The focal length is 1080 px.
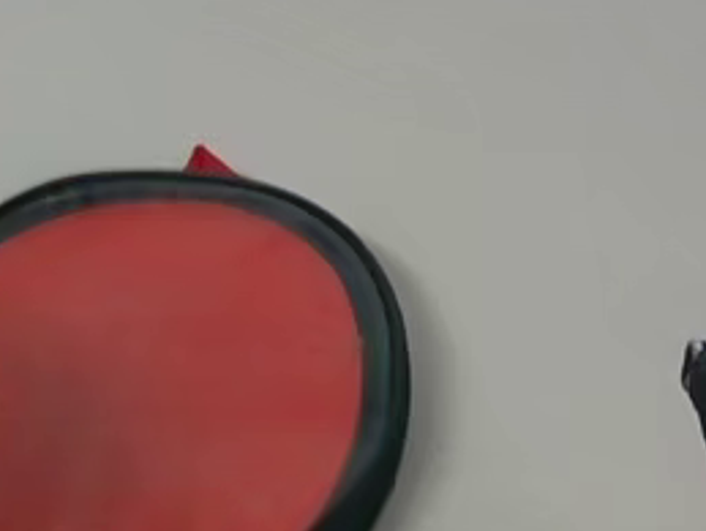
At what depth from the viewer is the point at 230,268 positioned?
1.088 ft

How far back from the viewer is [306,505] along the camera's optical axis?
10.75 inches

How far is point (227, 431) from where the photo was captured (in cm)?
29.0

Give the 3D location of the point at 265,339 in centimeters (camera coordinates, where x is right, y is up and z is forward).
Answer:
(-2.6, -2.1, 31.3)

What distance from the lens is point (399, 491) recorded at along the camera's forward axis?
0.938 feet

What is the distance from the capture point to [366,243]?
354mm

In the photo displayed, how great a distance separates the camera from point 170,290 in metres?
0.327

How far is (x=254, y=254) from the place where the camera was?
0.334m

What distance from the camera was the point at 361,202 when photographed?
36.7 cm

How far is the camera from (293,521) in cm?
27.0
